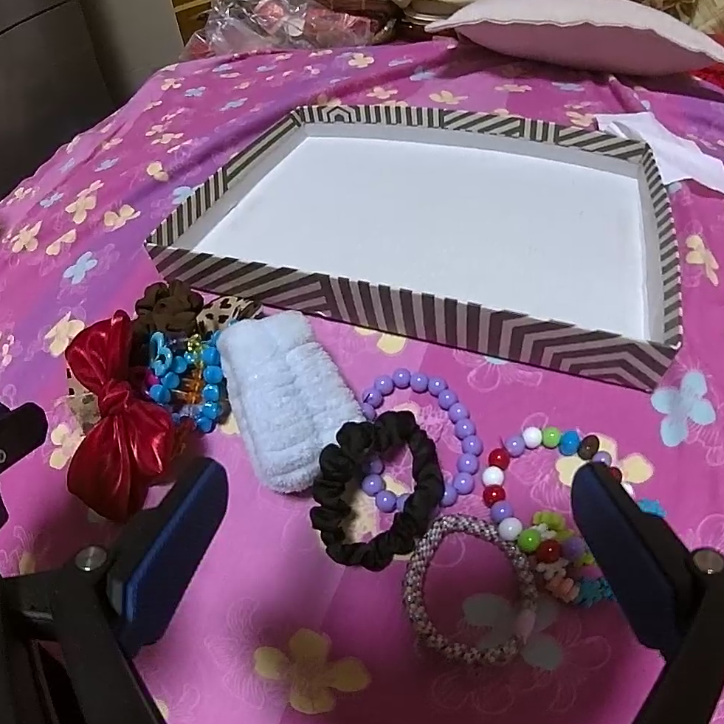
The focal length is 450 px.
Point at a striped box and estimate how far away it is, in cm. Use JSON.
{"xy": [548, 344], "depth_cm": 20.7}
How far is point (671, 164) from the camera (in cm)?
31.8
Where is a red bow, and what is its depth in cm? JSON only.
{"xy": [126, 451], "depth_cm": 18.7}
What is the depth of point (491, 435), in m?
0.205
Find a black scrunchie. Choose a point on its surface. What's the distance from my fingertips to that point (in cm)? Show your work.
Where the fingertips would meet: pixel (398, 462), depth ≈ 12.9 cm
Black scrunchie: pixel (360, 440), depth ≈ 17.7 cm
Ahead = object depth - fingertip depth = 17.7 - 12.9 = 4.8 cm
Right of the fingertips ≈ -1.5 cm
Down from the fingertips ≈ 0.4 cm
Straight-line distance = sqrt(ahead^2 + right^2 + down^2) = sqrt(4.8^2 + (-1.5)^2 + 0.4^2) = 5.0 cm
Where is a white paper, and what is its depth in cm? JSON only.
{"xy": [680, 158], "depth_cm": 32.6}
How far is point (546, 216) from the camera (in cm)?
30.6
